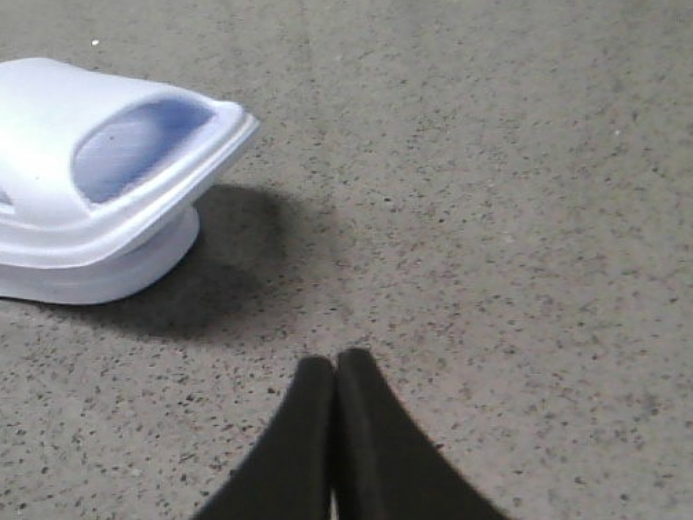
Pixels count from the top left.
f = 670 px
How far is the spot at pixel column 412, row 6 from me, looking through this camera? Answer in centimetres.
49.5cm
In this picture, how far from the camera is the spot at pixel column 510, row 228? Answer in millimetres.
310mm
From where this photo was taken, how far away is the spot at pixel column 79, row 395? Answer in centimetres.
27.3cm
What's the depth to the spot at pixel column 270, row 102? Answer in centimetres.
42.0cm
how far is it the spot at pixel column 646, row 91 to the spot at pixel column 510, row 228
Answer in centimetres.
13.8cm
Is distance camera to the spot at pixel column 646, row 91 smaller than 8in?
No
